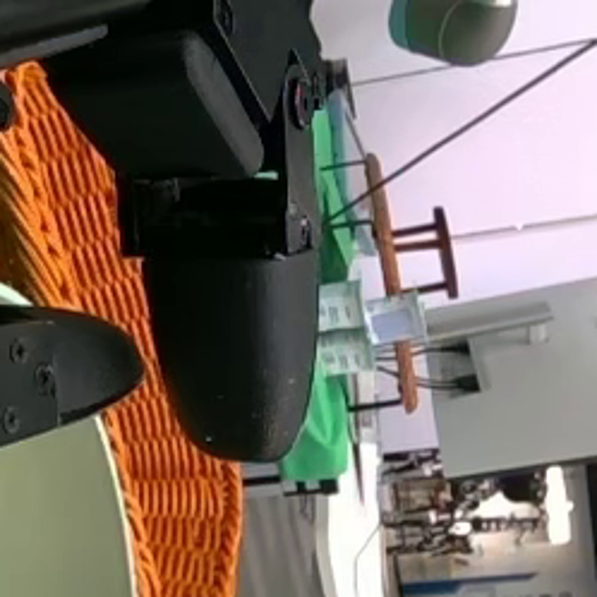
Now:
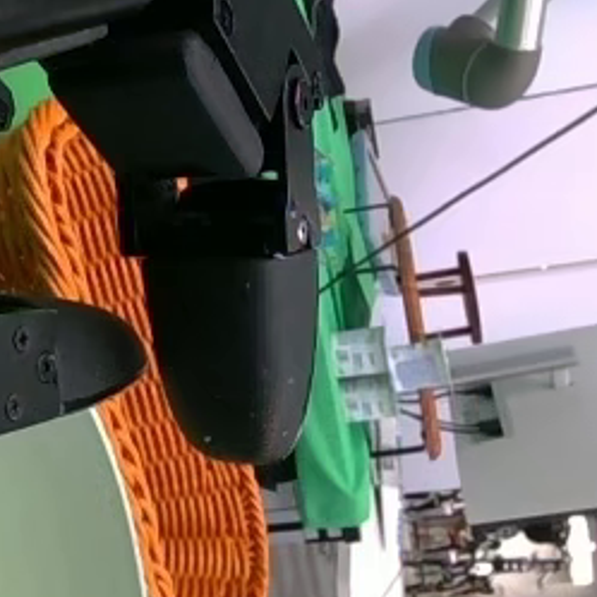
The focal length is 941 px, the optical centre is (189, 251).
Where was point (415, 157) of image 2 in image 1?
[393, 116]
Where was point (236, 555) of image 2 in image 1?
[209, 495]
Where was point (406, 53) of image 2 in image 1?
[382, 12]
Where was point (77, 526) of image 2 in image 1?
[42, 448]
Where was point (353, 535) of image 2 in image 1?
[331, 487]
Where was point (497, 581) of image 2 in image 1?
[476, 540]
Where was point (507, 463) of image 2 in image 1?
[484, 418]
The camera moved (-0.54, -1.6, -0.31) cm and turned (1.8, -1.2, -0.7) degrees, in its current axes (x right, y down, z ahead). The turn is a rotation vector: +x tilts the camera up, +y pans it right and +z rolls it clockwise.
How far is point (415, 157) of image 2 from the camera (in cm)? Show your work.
Match in image 1: (393, 116)
Lens distortion: small
Corrected for the turn = (393, 116) rotated by (-1.8, 1.2, 0.7) degrees = (414, 148)
Disparity in y = 148 - 157 = -9 px, too small to triangulate
Estimated depth ≈ 204.8 cm
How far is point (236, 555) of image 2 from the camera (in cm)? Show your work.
Match in image 1: (209, 495)
Lens distortion: small
Corrected for the turn = (209, 495) rotated by (-1.8, 1.2, 0.7) degrees = (226, 527)
Disparity in y = 527 - 555 = -28 px
Pixels from centre = 527 - 251 = 276 px
Depth = (focal length · move down - pixels from centre · move ahead) / disparity = (941 · (-1.6) - 276 · (-0.31)) / (-28) = (-1505.6 - (-85.56)) / (-28) = -1420.04 / (-28) = 50.7 cm
